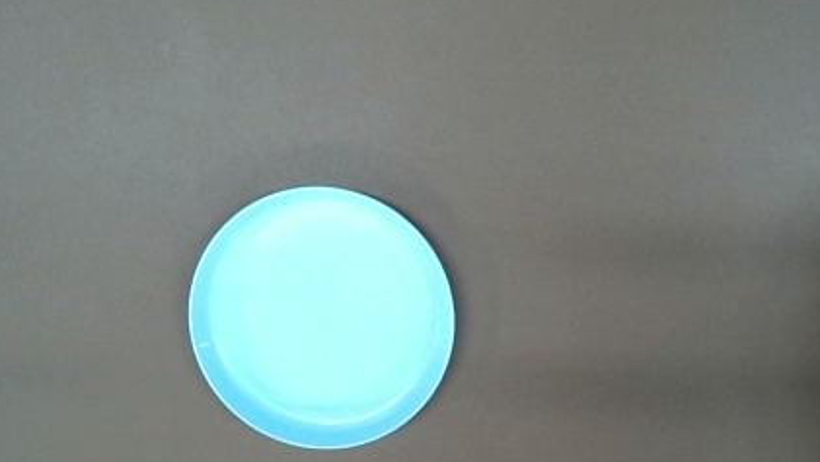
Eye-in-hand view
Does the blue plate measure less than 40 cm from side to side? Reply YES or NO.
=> YES
